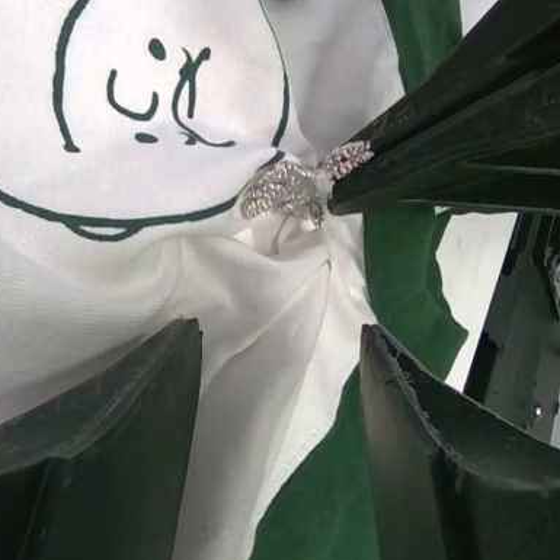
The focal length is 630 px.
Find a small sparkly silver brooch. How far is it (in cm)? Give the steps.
Pixel: (291, 189)
Opposite edges: (302, 164), (318, 225)
Apparent size = √((318 − 302)² + (225 − 164)²) = 63 px
Physical size ≈ 2.0 cm
Distance = focal length × physical size / apparent size = 630 × 2.0 / 63 = 20.0 cm
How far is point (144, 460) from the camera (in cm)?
9.7
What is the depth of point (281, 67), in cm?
19.5
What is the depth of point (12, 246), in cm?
12.5
